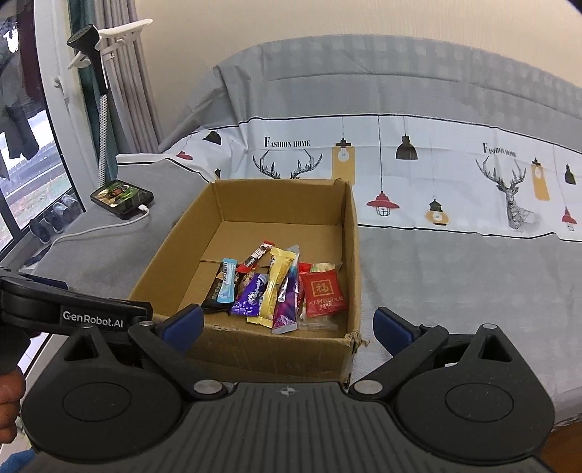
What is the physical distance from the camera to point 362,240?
0.559 meters

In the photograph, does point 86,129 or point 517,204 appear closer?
point 517,204

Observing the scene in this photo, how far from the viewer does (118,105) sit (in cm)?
71.1

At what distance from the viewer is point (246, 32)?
723 mm

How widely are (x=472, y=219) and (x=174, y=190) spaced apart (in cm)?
68.3

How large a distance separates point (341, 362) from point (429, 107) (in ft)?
2.210

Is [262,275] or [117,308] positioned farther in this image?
[262,275]

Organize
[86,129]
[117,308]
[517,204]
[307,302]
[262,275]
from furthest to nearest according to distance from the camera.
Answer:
[86,129], [517,204], [262,275], [307,302], [117,308]

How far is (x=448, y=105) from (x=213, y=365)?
79.8cm

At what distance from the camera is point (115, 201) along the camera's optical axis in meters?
0.437

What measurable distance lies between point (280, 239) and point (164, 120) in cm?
92.0

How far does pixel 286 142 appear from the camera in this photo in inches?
28.08

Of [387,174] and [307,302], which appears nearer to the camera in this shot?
[307,302]

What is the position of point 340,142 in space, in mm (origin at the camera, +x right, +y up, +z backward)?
(136, 270, -677)

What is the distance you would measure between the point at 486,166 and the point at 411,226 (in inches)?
11.88

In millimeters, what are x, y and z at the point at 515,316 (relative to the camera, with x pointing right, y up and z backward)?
(402, -127, -346)

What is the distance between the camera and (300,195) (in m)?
0.534

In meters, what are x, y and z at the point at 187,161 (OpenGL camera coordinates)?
(-0.229, 0.186, -0.564)

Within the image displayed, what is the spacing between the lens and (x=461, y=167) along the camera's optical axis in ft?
1.917

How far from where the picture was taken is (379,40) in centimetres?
58.3

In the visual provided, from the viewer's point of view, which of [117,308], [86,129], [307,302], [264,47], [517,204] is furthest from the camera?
[86,129]

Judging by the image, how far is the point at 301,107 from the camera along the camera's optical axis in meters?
0.687

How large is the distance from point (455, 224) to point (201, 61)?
1.015 meters
